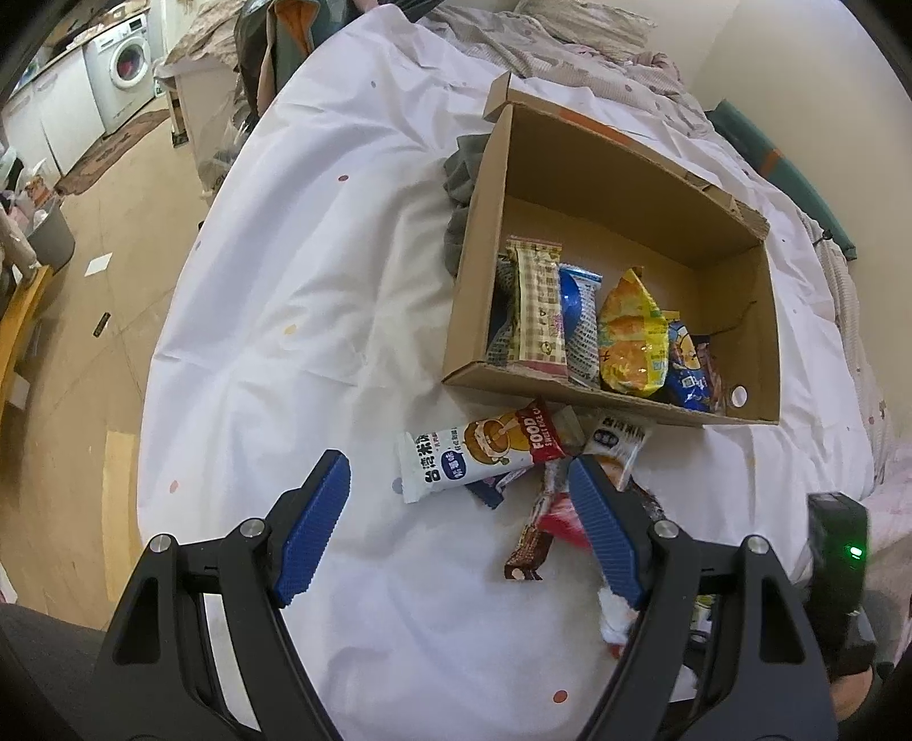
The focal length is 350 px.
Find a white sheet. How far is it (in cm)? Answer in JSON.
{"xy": [320, 297], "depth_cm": 24.9}
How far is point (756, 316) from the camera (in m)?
0.244
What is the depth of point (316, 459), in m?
0.200
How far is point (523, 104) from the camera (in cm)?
18.5
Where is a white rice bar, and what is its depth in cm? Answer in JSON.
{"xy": [476, 454], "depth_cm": 20.4}
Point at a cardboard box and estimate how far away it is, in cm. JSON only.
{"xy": [633, 188], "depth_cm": 23.9}
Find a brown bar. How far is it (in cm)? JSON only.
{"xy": [533, 542], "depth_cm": 19.1}
